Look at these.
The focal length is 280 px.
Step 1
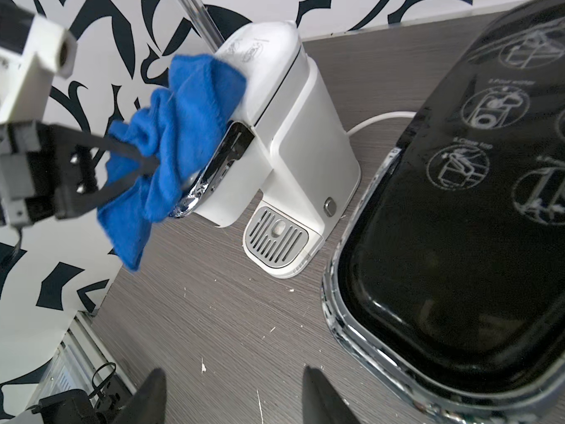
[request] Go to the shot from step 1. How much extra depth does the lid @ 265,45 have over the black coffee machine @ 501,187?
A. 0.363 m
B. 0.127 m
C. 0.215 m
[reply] B
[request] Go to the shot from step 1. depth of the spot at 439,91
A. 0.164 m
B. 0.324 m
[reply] A
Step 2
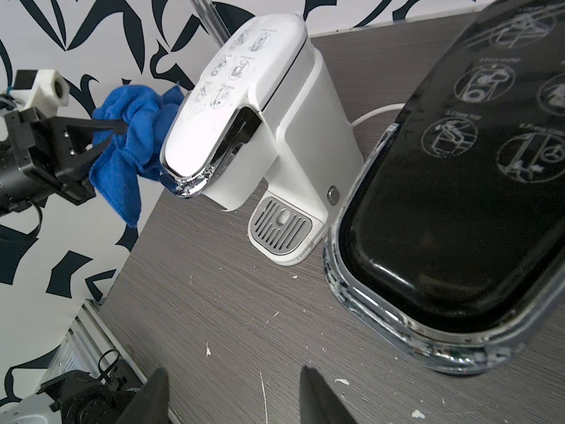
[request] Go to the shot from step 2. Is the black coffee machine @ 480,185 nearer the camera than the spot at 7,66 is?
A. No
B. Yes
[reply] B
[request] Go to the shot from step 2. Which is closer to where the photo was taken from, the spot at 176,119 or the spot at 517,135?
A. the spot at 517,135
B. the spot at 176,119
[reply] A
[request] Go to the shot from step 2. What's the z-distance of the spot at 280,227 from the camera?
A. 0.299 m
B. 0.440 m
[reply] B
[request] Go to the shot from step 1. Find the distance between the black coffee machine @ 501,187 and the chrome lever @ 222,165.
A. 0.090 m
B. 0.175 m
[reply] B
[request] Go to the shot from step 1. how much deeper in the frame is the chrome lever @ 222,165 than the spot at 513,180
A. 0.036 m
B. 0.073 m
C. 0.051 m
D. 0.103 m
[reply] D
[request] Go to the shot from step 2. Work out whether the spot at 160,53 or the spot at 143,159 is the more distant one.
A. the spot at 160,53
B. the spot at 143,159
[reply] A
